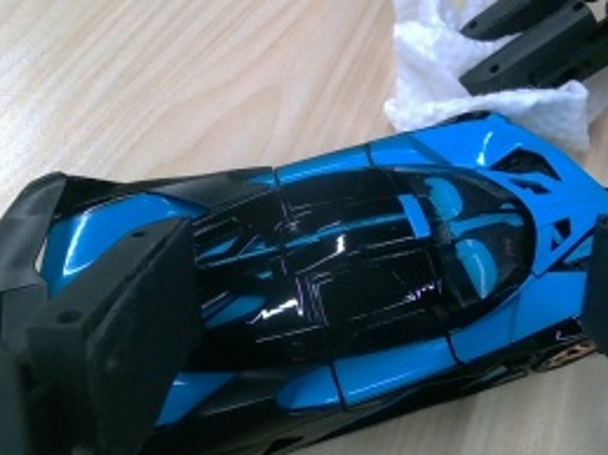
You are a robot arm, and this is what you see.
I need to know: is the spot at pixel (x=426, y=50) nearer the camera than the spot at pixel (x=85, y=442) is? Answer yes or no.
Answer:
No.
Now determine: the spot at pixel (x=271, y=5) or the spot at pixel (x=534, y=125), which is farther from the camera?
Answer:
The spot at pixel (x=271, y=5).
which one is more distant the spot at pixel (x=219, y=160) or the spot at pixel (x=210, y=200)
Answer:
The spot at pixel (x=219, y=160).
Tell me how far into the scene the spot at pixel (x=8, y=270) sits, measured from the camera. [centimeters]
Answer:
10.7 centimetres.
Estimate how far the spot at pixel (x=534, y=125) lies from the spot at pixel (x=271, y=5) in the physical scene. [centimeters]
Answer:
11.8 centimetres.
